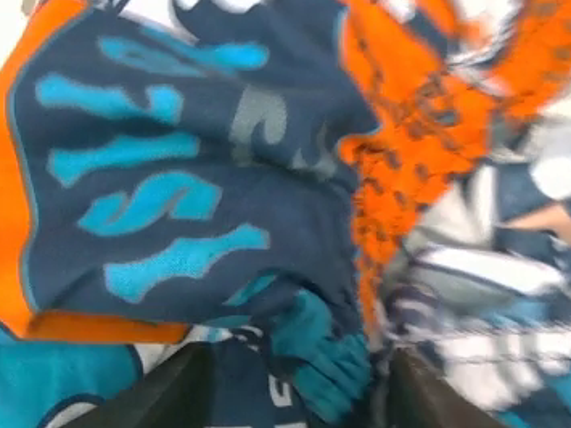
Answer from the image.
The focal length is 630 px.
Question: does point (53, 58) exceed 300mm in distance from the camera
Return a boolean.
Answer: false

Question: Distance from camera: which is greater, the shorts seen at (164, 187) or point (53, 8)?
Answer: point (53, 8)

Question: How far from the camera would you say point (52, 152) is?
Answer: about 147mm

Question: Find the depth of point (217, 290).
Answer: about 131mm

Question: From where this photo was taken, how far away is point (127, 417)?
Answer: about 96mm

